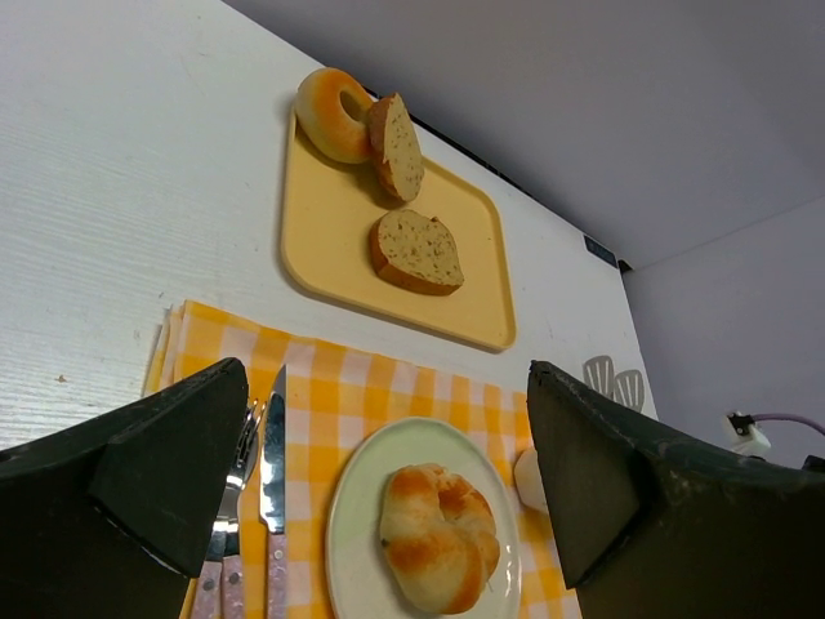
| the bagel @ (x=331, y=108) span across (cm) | 6.8 |
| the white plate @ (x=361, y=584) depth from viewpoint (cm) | 35.8 |
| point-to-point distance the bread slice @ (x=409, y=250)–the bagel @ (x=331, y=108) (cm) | 14.9 |
